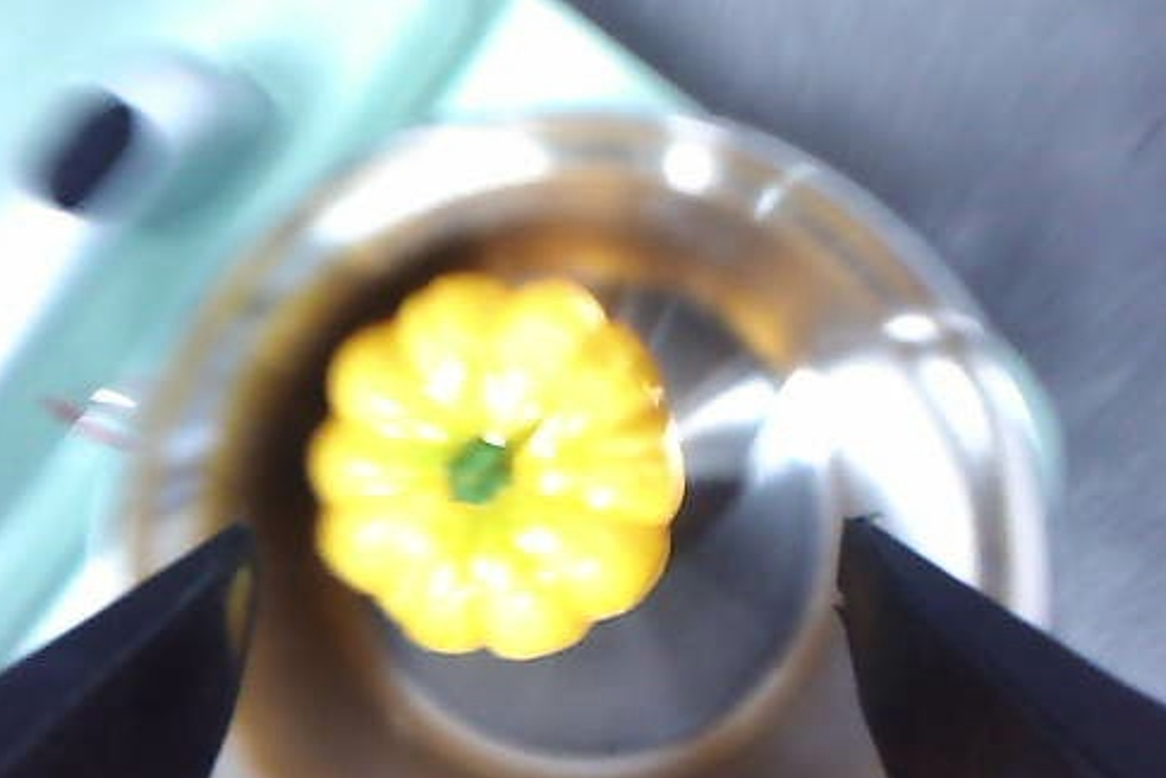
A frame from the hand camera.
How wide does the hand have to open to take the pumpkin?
3.0 in
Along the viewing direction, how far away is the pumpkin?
8.3 in
